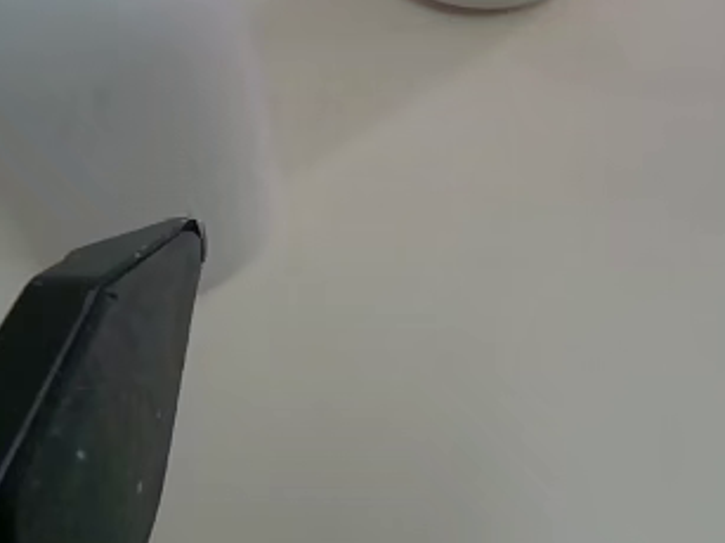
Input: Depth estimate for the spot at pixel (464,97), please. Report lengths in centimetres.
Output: Approx. 29.7 cm.
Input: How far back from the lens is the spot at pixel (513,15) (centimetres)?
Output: Approx. 31.3 cm.
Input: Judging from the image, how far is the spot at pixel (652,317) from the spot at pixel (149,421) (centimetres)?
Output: Approx. 19.1 cm.
